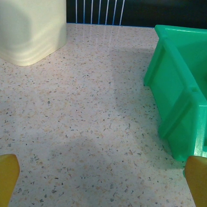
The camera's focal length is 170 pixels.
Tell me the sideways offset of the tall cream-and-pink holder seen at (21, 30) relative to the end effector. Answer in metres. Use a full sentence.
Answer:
Centering the tool tip on the tall cream-and-pink holder seen at (21, 30) calls for a sideways translation of 0.114 meters left.
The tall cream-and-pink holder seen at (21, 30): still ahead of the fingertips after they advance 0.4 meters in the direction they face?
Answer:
No
